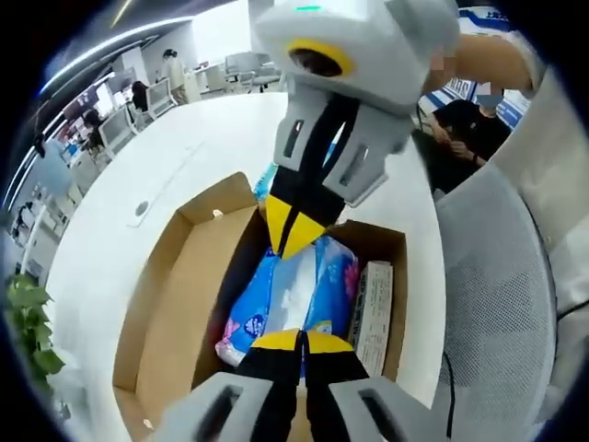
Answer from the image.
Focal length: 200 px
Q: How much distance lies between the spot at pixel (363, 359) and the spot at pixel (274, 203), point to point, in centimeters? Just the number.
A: 14.7
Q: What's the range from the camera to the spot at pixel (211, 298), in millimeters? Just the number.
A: 144
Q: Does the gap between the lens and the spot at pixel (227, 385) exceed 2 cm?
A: yes
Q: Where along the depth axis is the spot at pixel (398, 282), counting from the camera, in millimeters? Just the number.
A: 165
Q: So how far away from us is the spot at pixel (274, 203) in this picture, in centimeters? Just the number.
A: 13.2
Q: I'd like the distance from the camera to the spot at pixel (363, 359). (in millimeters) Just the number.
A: 139
